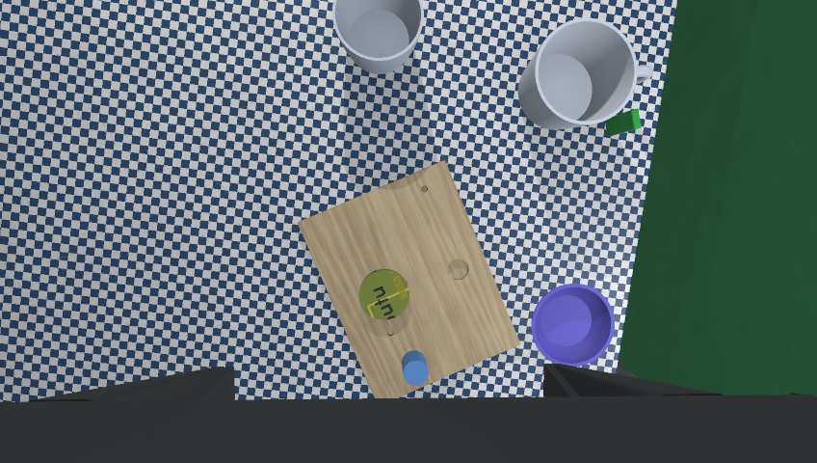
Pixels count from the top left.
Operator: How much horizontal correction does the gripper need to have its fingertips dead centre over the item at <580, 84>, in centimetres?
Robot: 23.3
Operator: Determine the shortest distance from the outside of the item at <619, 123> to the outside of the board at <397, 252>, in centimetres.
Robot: 16.4
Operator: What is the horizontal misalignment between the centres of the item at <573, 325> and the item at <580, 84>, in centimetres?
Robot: 23.3
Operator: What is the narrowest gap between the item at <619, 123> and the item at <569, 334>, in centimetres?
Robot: 15.0
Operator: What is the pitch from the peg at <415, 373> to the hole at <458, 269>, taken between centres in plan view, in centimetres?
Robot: 10.4
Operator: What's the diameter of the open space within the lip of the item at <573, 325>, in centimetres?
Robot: 7.7
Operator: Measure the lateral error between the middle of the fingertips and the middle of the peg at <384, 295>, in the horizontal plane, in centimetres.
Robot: 4.4
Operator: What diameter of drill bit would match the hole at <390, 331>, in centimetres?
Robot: 0.9
